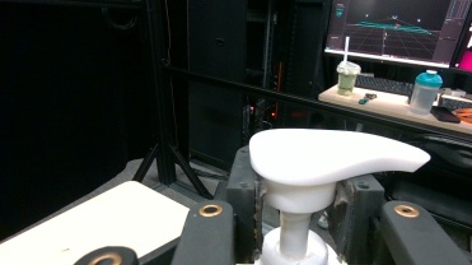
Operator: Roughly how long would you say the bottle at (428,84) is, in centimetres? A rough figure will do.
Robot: about 16 cm
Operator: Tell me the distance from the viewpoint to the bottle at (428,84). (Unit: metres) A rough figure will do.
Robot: about 1.00 m
